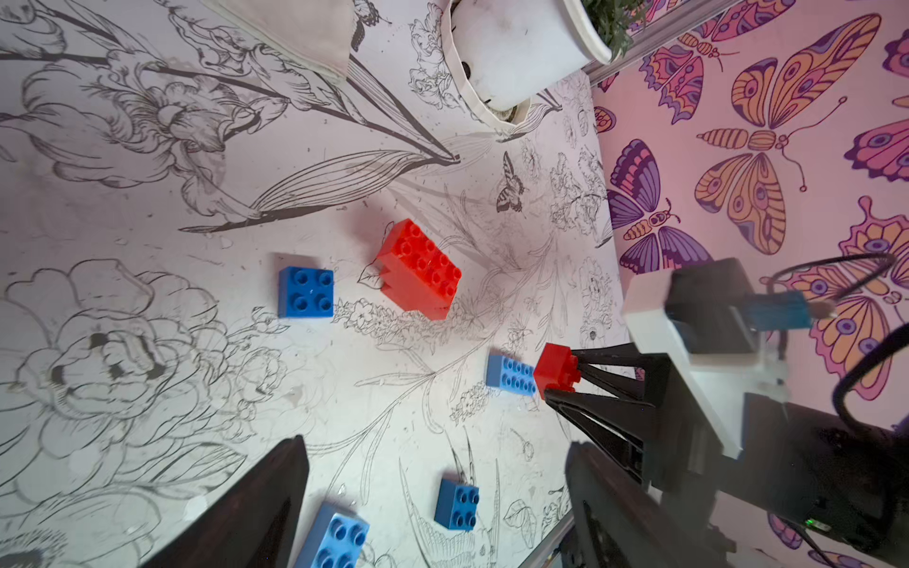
Query: What's the approach distance from the fingertips to the long blue brick at <509, 374>? A rough figure will do. Use a full sentence.
Result: The fingertips would come level with the long blue brick at <509, 374> after a forward move of 204 mm.
Query: Depth estimate for the small blue square brick at <305, 293>, please. A rough figure will do. Use a full sentence.
Result: The small blue square brick at <305, 293> sits 213 mm from the camera.
Query: Lateral offset direction of the small blue square brick at <305, 293> relative to the TCP: left or right? Use a full sentence.
Result: The small blue square brick at <305, 293> is positioned to the gripper's left.
Query: how far left-right is the long blue brick at <509, 374> relative to the hand
A rough figure will do. Use a full sentence.
Result: In the left-right direction, the long blue brick at <509, 374> is displaced from the claw by 76 mm to the right.
